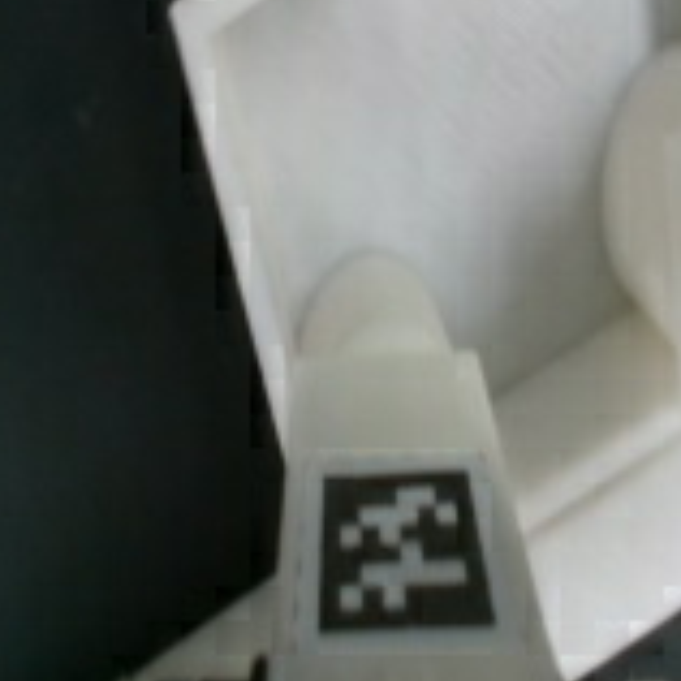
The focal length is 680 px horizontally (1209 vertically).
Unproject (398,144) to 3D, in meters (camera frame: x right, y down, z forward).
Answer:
(0.012, -0.022, 0.135)

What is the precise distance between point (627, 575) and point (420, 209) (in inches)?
2.23

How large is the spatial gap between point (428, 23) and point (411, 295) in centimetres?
2.9

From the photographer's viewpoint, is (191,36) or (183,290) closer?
(191,36)

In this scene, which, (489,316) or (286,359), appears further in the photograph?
(489,316)

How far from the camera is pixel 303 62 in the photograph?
5.14 inches

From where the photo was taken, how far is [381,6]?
130 mm

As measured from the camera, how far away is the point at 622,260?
0.449 feet

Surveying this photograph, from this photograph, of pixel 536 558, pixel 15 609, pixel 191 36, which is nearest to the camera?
pixel 191 36

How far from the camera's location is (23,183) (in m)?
0.132

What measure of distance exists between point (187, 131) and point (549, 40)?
2.81 inches

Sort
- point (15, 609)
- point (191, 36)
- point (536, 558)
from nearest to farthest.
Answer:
point (191, 36) < point (536, 558) < point (15, 609)

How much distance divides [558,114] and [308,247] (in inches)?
2.07

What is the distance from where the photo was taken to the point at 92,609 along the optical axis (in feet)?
0.493

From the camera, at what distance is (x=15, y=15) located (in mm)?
126

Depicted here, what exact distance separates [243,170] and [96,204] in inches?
1.40

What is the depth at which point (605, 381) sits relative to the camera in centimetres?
13.6

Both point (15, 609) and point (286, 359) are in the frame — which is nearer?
point (286, 359)

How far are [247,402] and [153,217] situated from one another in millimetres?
29

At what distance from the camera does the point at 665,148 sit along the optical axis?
114mm

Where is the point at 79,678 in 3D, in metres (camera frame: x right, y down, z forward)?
(-0.058, 0.043, 0.154)

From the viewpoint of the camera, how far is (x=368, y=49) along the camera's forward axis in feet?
0.430

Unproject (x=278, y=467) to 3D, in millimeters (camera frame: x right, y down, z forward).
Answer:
(-14, 16, 148)
